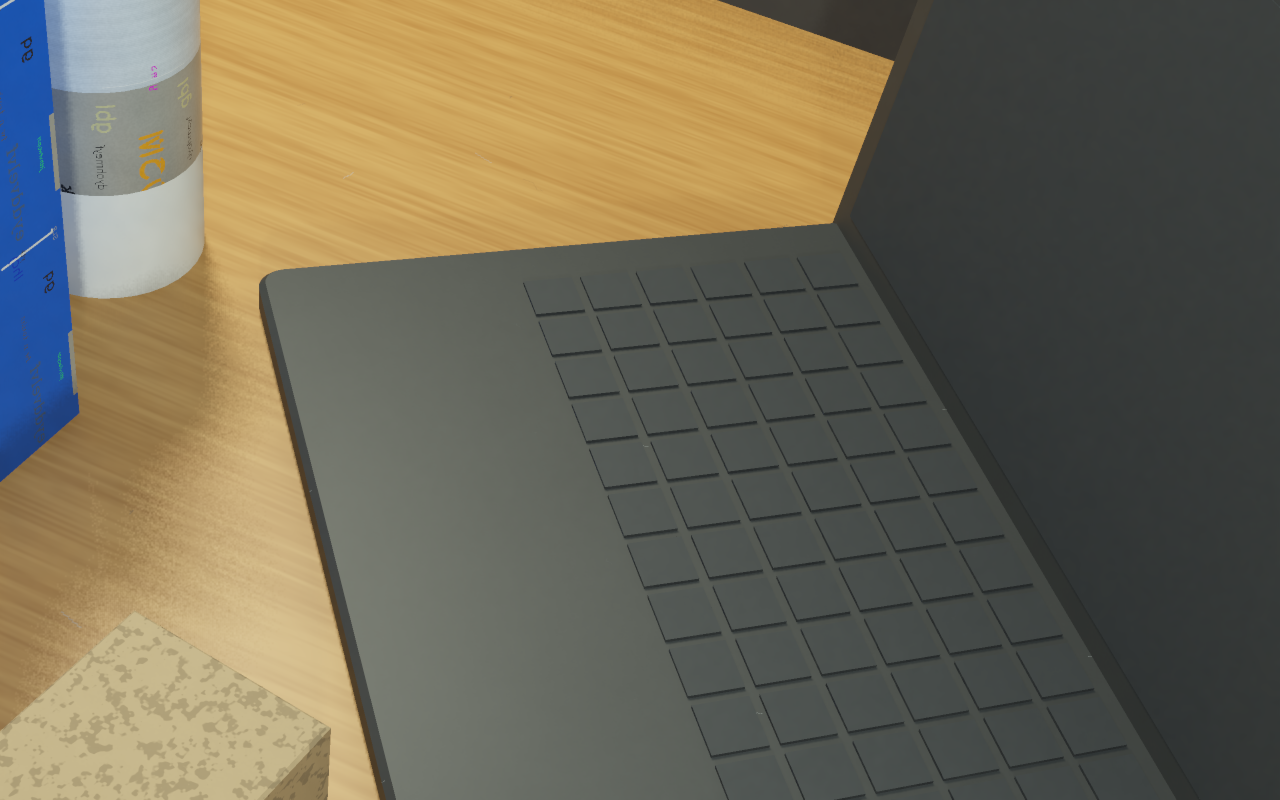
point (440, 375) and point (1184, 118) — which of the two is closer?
point (1184, 118)

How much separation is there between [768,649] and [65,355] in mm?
212

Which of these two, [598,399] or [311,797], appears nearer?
[311,797]

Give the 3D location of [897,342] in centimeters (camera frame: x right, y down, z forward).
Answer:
(8.3, -1.9, 60.5)

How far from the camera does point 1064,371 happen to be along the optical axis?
1.722 feet

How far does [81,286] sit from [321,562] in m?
0.133

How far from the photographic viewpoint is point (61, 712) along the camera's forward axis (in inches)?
15.37

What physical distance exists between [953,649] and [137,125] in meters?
0.277

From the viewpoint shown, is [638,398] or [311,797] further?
[638,398]

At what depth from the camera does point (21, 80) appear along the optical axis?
458mm

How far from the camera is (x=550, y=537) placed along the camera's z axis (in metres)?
0.522

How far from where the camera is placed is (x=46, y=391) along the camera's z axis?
0.525m

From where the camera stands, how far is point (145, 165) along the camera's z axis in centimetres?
55.7

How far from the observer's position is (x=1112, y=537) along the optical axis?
1.663 ft

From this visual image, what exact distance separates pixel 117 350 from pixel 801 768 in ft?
0.805

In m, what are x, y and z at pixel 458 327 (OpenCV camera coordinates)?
(-0.056, -0.022, 0.580)

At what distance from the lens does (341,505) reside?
519mm

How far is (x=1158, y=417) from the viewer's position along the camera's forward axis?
0.487 m

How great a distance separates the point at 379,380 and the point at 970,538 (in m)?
0.180

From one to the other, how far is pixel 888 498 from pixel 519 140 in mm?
211

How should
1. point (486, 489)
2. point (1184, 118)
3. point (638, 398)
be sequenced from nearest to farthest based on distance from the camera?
point (1184, 118) < point (486, 489) < point (638, 398)

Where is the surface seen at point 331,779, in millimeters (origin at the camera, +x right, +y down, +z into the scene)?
(-77, 95, 468)

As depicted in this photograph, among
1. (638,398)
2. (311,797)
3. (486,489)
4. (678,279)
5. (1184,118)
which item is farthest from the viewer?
(678,279)
